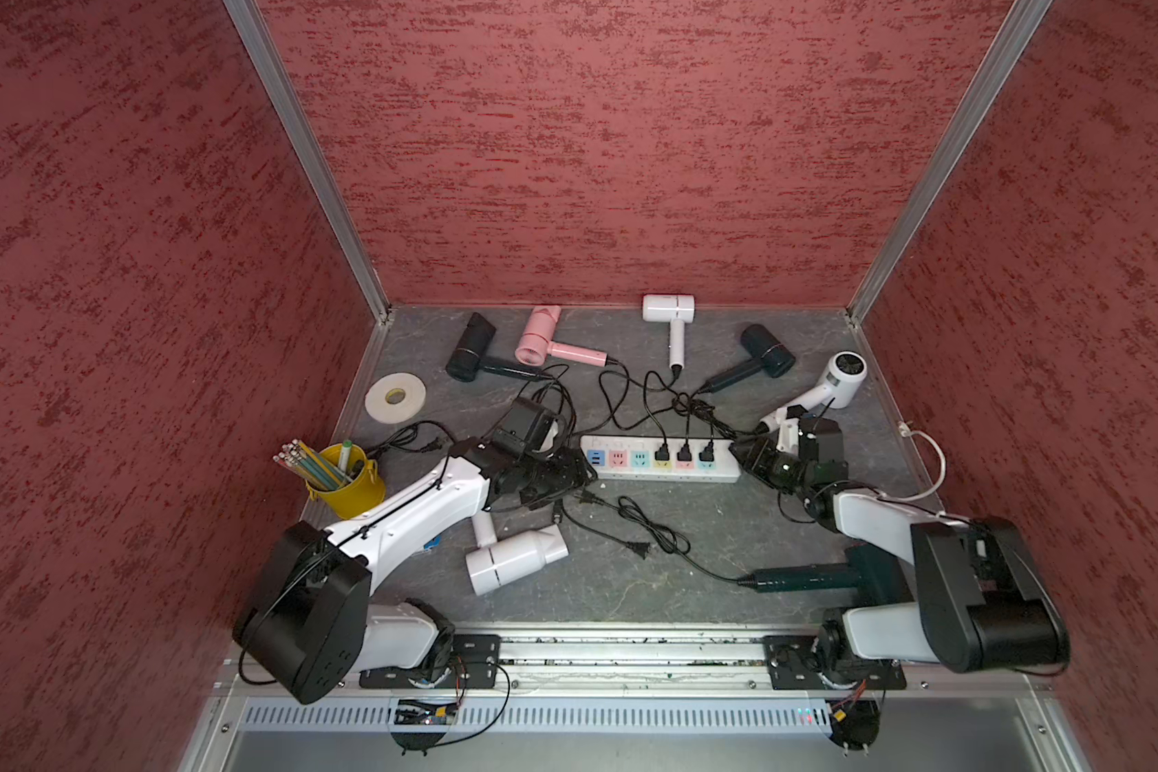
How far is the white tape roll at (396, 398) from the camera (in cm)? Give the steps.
Endpoints: (367, 398), (424, 398)
Real span ≈ 12.2 cm
Apparent span = 424 - 367 = 57 px
Focal length ≈ 500 px
Distance = focal length · real span / apparent span = 500 · 12.2 / 57 = 107.0 cm
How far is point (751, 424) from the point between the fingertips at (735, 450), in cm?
10.8
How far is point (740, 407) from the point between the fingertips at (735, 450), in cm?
14.0
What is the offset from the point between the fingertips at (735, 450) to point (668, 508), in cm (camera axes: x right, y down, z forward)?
-13.0, 10.2, -2.3
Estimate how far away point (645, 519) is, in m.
0.893
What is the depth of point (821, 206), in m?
1.042
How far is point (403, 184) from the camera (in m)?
1.005
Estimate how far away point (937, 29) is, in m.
0.792
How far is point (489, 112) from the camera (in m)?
0.887
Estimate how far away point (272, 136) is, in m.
0.857
